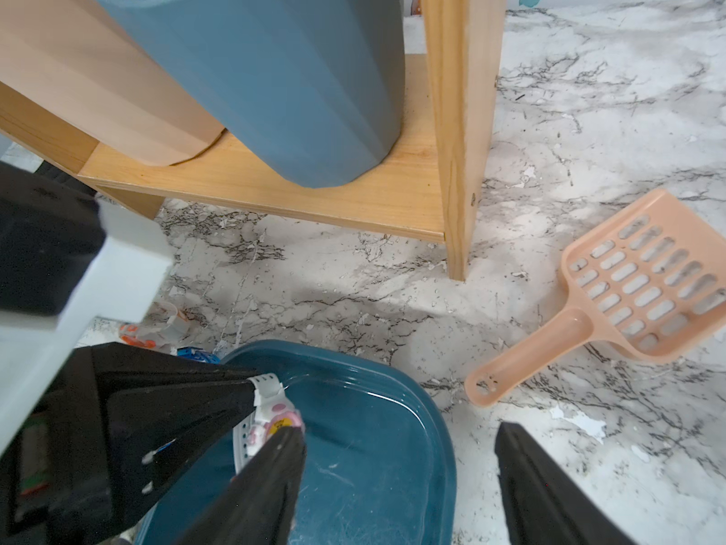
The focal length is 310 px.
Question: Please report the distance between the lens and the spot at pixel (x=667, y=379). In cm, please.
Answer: 18 cm

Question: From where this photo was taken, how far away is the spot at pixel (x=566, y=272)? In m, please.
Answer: 0.20 m

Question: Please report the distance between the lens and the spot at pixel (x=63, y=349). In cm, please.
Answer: 9 cm

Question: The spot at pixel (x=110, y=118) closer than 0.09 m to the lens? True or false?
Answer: false

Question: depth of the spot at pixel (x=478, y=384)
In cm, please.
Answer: 20 cm

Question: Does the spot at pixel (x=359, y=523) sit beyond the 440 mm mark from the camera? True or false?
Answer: false

